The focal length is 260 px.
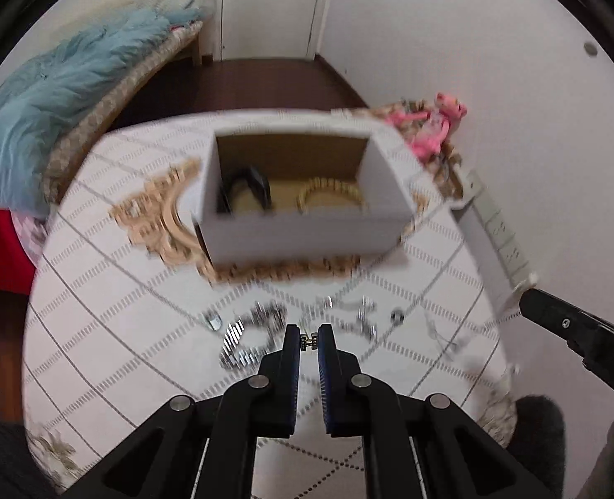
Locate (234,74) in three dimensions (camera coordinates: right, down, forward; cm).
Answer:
(-54.6, -134.7, 155.0)

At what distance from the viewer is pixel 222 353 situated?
0.19 metres

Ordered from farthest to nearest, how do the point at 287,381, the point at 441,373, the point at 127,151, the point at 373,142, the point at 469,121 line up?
the point at 469,121
the point at 127,151
the point at 373,142
the point at 441,373
the point at 287,381

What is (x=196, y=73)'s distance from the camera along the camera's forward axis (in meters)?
1.54

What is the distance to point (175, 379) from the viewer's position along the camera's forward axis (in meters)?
0.17

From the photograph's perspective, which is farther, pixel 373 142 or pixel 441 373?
pixel 373 142

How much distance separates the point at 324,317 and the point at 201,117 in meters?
0.38

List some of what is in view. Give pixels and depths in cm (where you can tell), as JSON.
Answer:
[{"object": "white cardboard box", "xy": [304, 229], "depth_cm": 20.0}, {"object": "beige beaded bracelet", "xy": [332, 193]}, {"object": "wall power strip", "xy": [499, 233], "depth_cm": 60.3}, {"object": "white patterned table", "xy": [110, 356], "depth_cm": 16.4}, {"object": "black bracelet", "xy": [247, 186]}, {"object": "blue blanket", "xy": [55, 108]}]

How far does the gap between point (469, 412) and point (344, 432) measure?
0.22 metres

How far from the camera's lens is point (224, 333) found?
0.648 feet

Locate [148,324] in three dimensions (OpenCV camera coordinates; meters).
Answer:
(-0.142, 0.065, 0.189)

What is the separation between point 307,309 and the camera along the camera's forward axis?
0.723ft

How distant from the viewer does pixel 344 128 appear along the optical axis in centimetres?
39.6

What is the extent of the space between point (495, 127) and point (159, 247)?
2.817 ft

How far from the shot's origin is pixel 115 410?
0.457 feet

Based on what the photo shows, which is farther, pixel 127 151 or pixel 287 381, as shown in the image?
pixel 127 151

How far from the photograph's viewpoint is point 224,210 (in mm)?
251

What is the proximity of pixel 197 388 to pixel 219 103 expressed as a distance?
1.50 meters
